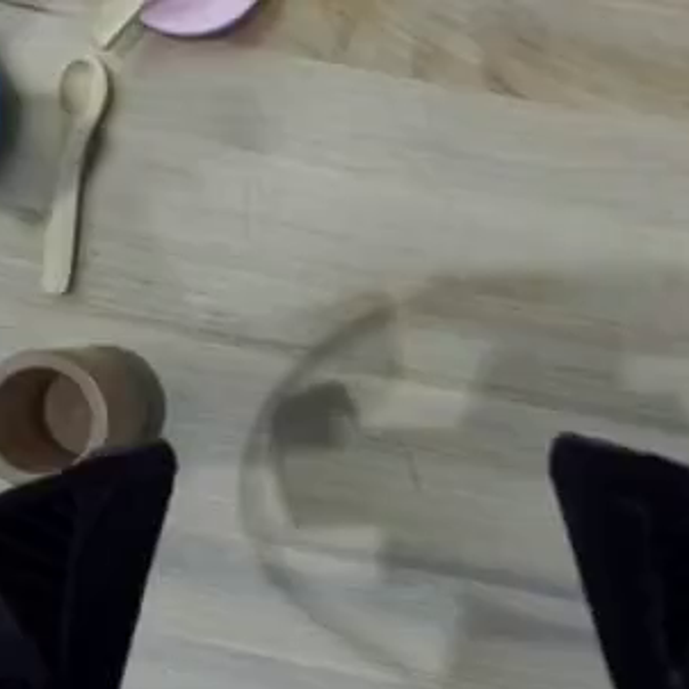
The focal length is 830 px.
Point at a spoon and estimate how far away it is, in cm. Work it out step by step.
Location: (83, 78)
Edge pixels: (63, 292), (88, 56)
Size in the image = √((88 − 63)² + (292 − 56)²) = 237 px
True size ≈ 10.9 cm
Depth = focal length × true size / size in the image = 830 × 10.9 / 237 = 38.2 cm
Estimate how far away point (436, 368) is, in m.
0.39
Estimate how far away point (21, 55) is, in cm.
38.5
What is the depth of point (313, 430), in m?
0.40
